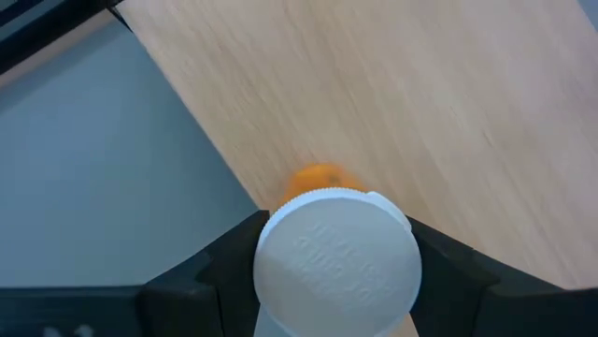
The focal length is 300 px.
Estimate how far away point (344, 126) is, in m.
0.14
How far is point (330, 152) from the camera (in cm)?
14.5
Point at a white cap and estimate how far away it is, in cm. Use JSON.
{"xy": [337, 263], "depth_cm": 7.5}
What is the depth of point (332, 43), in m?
0.14
